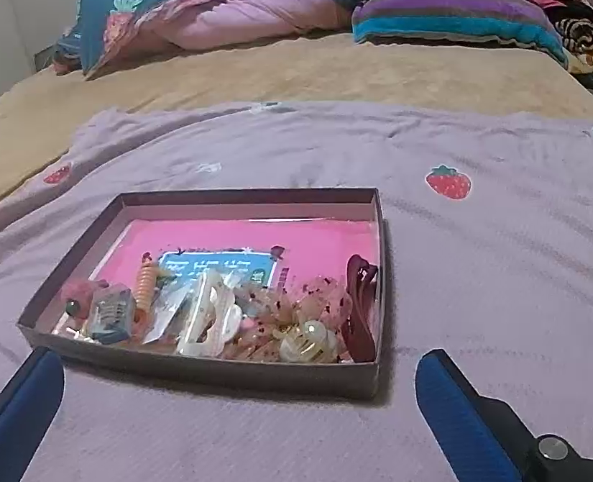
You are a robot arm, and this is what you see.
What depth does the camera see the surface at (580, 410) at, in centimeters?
I'd say 25.5 cm.
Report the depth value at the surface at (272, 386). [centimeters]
It's about 30.1 cm away.
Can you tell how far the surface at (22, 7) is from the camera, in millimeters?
The depth is 2188 mm.
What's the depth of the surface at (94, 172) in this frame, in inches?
Looks like 24.6 in.
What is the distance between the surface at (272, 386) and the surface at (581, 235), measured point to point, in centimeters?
approx 35.3 cm
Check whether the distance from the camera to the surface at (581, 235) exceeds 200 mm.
yes
